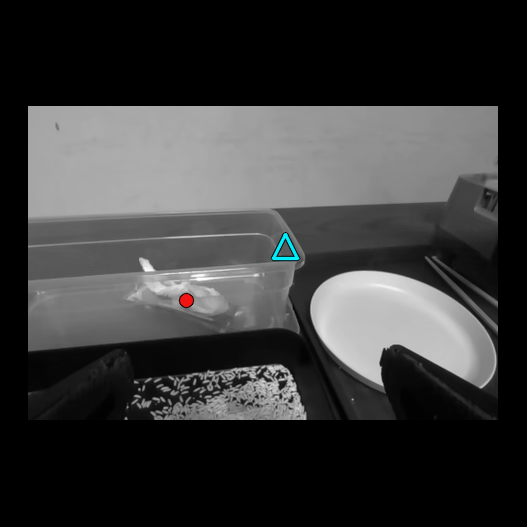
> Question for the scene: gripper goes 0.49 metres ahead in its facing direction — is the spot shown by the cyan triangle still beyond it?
no
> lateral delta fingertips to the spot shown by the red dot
0.061 metres left
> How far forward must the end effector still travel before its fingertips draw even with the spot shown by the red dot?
0.145 metres
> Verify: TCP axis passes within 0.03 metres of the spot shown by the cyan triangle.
no
